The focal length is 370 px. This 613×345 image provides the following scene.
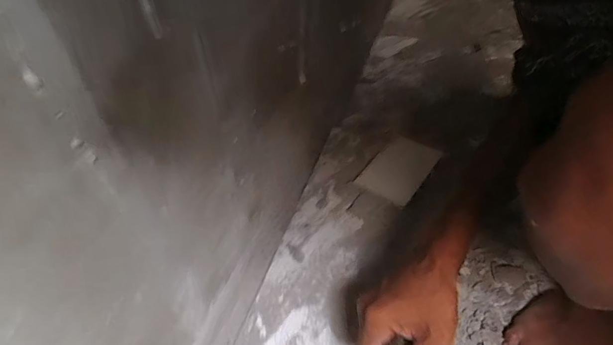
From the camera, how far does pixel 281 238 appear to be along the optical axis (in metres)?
0.532

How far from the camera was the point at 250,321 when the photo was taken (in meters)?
0.450

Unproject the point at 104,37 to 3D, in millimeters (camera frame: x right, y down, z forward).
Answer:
(-81, -54, 149)

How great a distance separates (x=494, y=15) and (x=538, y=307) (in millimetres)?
770

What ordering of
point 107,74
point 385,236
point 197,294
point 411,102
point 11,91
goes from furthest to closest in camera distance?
point 411,102, point 385,236, point 197,294, point 107,74, point 11,91

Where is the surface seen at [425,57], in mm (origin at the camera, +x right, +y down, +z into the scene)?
(275, -265, 859)

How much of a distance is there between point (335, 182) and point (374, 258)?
0.142 m

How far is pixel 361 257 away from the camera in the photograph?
51.1 cm

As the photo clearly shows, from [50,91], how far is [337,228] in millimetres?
447

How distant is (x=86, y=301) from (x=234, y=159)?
0.496 feet

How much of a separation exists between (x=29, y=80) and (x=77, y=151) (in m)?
0.034

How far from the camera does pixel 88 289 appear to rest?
18.1 cm

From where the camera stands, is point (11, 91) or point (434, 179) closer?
point (11, 91)

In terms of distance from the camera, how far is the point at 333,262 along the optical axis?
1.663ft

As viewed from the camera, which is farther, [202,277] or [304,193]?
[304,193]

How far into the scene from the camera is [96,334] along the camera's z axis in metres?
0.197

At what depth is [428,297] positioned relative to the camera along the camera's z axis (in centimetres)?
33.1

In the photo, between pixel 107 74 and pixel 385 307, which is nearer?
pixel 107 74

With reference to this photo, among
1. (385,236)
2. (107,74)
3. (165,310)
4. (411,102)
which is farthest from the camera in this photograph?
(411,102)

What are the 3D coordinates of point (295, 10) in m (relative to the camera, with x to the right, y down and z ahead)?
(-0.010, -0.151, 0.346)

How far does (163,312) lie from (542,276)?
474mm

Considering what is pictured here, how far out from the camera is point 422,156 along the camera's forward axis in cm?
62.4

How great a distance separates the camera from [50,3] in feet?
0.412
